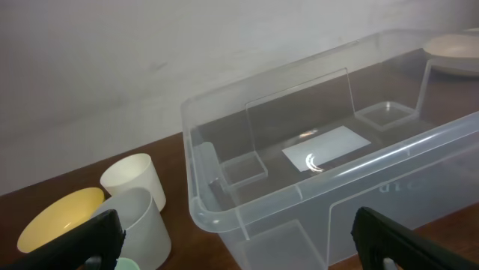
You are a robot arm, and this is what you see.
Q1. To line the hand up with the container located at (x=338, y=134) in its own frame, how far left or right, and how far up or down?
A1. right by 17.1 cm, then down by 11.2 cm

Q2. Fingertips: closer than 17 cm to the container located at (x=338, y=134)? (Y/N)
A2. N

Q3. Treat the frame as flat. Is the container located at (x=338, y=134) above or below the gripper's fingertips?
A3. above

